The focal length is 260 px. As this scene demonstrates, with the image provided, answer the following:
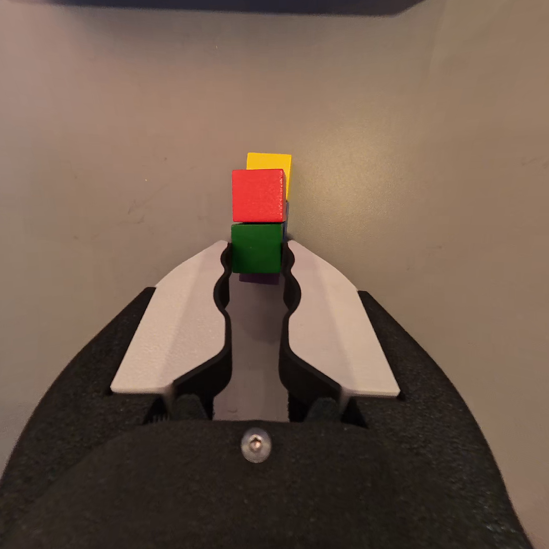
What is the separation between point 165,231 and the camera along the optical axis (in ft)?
0.608

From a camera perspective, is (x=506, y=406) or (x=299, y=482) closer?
(x=299, y=482)

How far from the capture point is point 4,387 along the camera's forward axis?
0.753 feet

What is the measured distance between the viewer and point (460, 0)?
14.2 cm

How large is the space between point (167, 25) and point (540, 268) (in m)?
0.277

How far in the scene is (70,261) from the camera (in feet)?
0.648

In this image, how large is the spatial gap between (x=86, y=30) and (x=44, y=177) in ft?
0.347

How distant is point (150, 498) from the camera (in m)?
0.044

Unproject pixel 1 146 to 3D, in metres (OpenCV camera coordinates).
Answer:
(-0.210, -0.099, 0.183)

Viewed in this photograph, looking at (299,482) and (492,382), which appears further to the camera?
(492,382)

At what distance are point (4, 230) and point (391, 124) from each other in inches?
11.67

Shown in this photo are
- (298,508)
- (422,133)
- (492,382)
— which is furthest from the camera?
(492,382)

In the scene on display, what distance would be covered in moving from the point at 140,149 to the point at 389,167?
167mm

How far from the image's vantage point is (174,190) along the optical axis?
17.8cm

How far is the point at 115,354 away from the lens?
6.9 cm

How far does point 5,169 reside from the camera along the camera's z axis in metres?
0.186

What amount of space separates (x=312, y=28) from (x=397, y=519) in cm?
21.4

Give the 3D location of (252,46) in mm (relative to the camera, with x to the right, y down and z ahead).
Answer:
(-14, -143, 155)

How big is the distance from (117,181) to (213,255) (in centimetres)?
12.7

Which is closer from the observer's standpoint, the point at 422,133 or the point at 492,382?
the point at 422,133

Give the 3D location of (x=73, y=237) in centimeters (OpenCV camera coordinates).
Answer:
(-15.7, -3.0, 19.3)

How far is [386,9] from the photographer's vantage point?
14.5 cm

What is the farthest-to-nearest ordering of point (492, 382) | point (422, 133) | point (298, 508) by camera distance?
point (492, 382), point (422, 133), point (298, 508)
